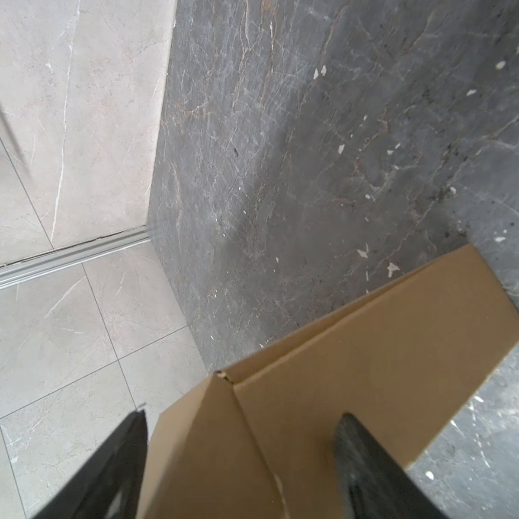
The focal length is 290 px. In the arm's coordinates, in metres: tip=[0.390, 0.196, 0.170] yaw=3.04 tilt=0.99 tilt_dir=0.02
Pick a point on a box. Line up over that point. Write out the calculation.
Box: pixel (360, 373)
Spot straight below the gripper: (245, 426)
Gap right in the image ≈ 0.007 m
Gap up in the image ≈ -0.002 m
Image right, in the arm's axes = (cos(yaw), sin(yaw)) = (cos(3.04), sin(3.04)) = (-0.995, 0.101)
Image up, in the arm's axes = (-sin(yaw), cos(yaw)) = (-0.101, -0.995)
Move = gap right · image right + gap up · image up = 0.007 · (-0.995, 0.101) + (-0.002) · (-0.101, -0.995) = (-0.007, 0.003) m
New position = tip + move = (0.390, 0.196) + (-0.007, 0.003) = (0.383, 0.199) m
Distance to move = √((-0.007)² + 0.003²) = 0.008 m
Lined up already (within 0.02 m)? 0.008 < 0.02, so yes
